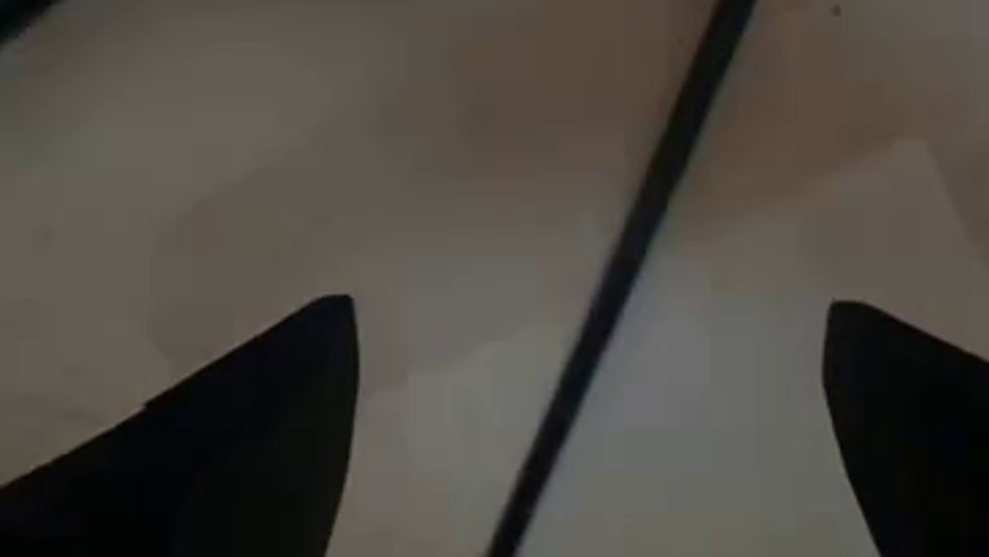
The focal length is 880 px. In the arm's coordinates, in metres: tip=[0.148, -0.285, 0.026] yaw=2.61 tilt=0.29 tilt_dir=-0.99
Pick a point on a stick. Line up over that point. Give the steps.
Stick: at (671, 155)
Where the gripper would land: (620, 256)
Error right in the image ≈ 0.007 m
Error up in the image ≈ 0.017 m
Image right, in the arm's axes = (cos(yaw), sin(yaw)) = (cos(2.61), sin(2.61)) = (-0.862, 0.507)
Image up, in the arm's axes = (-sin(yaw), cos(yaw)) = (-0.507, -0.862)
Move = error right × image right + error up × image up = 0.007 × (-0.862, 0.507) + 0.017 × (-0.507, -0.862) = (-0.015, -0.011) m
New position = tip + move = (0.148, -0.285) + (-0.015, -0.011) = (0.133, -0.296) m
Distance to move = √((-0.015)² + (-0.011)²) = 0.019 m
Lined up already (within 0.02 m)? 0.019 < 0.02, so yes
